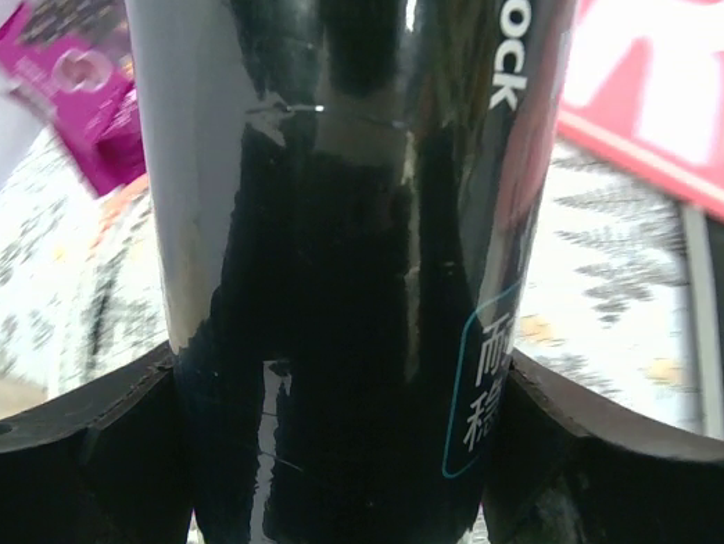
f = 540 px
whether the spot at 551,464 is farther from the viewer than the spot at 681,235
no

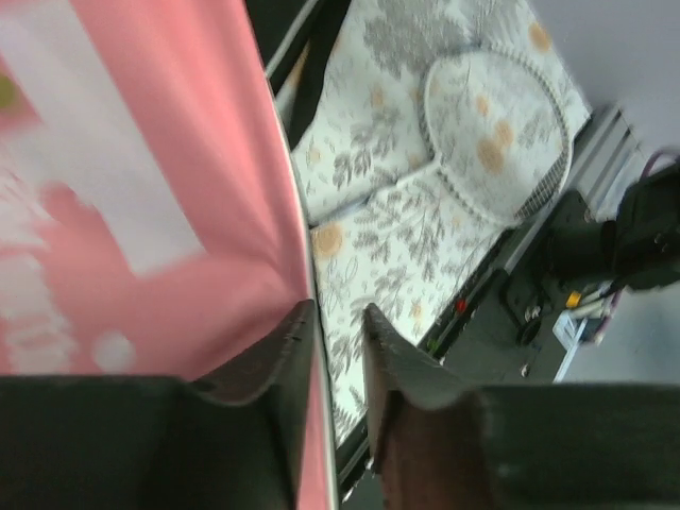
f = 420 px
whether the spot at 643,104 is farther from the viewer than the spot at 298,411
yes

